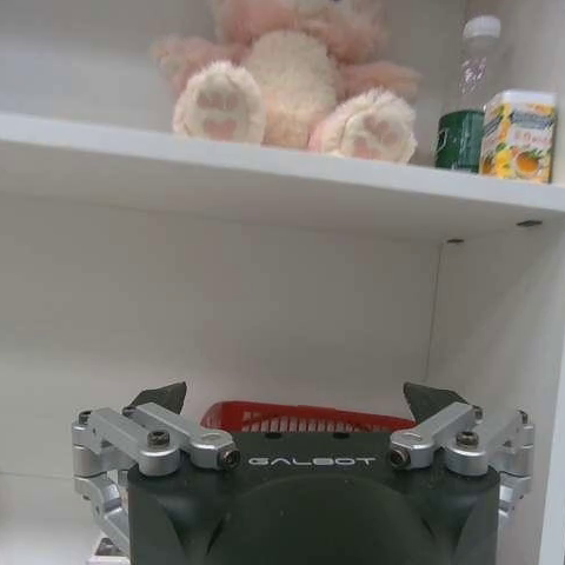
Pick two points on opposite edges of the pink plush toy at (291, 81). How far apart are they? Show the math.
Physical span ~ 23.2 cm
Opposite edges: (170, 81), (417, 81)
Span in pixels = 417 - 170 = 247 px
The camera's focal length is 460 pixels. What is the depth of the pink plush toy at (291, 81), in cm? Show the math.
Depth = focal length * physical span / span in pixels = 460 * 23.2 / 247 = 43.2 cm
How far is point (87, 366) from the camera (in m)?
0.537
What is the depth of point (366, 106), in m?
0.336
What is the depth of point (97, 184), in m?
0.415
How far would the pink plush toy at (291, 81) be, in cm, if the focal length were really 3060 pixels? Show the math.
Depth = focal length * physical span / span in pixels = 3060 * 23.2 / 247 = 287.4 cm
